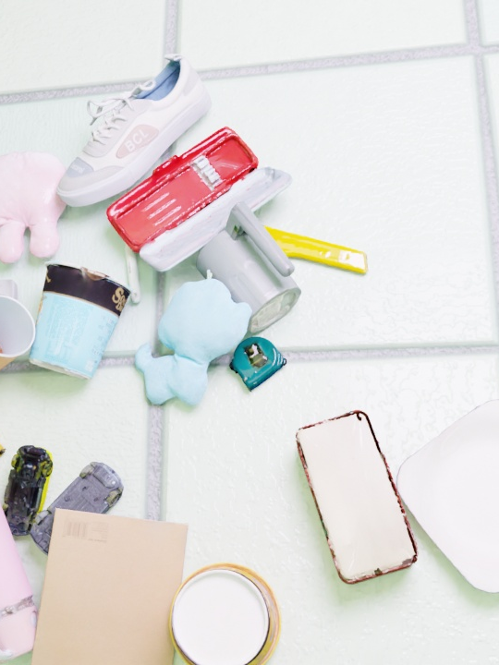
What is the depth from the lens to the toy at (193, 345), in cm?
97.7
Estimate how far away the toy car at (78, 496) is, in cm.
96.5
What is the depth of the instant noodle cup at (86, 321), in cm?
101.1
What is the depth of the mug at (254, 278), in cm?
97.5
